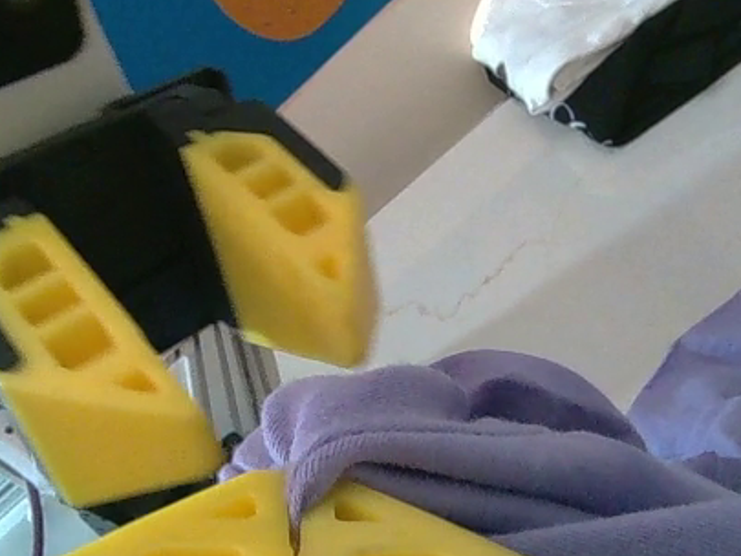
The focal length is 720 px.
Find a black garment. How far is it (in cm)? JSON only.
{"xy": [683, 50], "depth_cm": 50.8}
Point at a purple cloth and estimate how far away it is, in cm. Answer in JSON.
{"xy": [447, 434], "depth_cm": 9.4}
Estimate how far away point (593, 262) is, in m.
0.47
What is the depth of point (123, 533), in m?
0.07
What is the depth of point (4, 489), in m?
0.90
